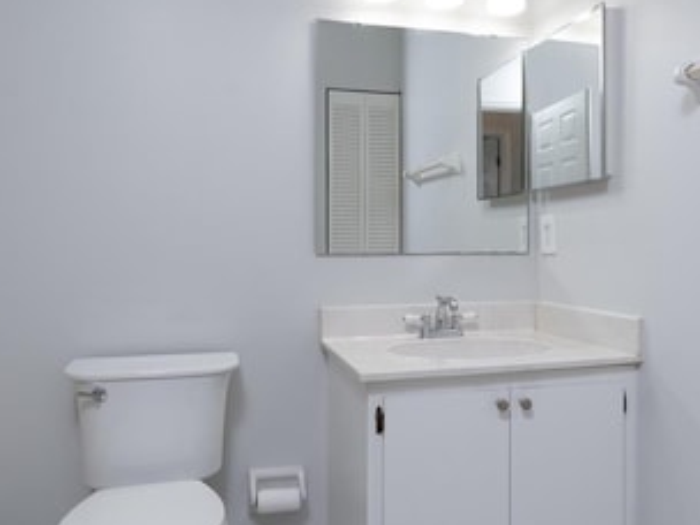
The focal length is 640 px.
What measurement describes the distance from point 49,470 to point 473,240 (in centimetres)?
146

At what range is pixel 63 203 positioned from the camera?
195 cm

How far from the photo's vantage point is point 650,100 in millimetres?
1591

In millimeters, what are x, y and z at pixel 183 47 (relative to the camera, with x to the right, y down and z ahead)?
(-487, -646, 1995)

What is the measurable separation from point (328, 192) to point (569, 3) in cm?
98

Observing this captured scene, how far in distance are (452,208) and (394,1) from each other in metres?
0.71

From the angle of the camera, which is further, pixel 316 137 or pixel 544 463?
pixel 316 137

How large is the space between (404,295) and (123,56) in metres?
1.12

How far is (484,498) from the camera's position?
156cm

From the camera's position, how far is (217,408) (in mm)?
1843

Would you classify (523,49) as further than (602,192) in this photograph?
Yes

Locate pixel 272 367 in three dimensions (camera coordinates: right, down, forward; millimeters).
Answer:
(-228, 327, 2055)

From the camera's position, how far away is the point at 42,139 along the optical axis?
1934 millimetres

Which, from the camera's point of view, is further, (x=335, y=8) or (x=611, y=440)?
(x=335, y=8)

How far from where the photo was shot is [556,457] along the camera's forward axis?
1.59 meters

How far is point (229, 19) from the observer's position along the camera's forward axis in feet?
6.63

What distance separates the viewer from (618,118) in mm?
1727

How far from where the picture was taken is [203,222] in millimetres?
2013

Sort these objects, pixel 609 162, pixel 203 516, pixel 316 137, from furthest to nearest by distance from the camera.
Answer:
pixel 316 137
pixel 609 162
pixel 203 516

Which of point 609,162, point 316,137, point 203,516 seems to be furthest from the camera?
point 316,137

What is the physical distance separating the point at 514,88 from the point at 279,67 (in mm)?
793

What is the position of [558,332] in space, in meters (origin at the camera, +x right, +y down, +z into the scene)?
(0.68, 0.23, 2.02)

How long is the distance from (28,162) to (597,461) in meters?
1.76
